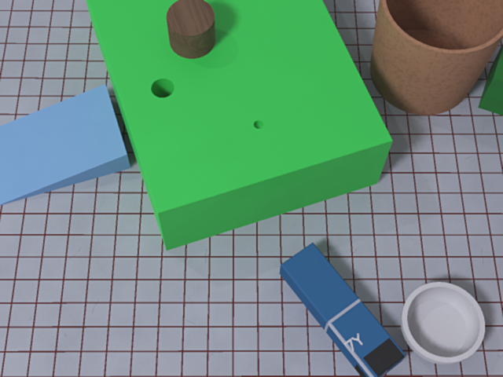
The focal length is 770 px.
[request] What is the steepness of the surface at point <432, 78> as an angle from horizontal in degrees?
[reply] 87°
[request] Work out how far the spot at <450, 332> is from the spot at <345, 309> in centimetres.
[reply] 7.3 cm
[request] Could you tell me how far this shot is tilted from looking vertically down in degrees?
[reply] 26°
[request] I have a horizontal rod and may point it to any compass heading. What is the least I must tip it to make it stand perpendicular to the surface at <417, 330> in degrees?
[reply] 90°
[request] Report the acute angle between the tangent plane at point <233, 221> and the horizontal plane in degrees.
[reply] 90°
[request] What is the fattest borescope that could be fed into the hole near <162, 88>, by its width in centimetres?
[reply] 1.6 cm
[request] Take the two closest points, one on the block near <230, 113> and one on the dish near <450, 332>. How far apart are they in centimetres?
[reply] 8.6 cm
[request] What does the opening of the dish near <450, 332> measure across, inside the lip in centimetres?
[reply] 4.6 cm
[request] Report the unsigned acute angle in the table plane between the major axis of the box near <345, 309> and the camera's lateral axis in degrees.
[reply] 54°
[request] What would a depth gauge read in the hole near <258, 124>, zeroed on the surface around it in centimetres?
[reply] 0.4 cm
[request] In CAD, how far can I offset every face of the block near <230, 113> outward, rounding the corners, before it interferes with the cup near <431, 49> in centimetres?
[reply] 2.8 cm
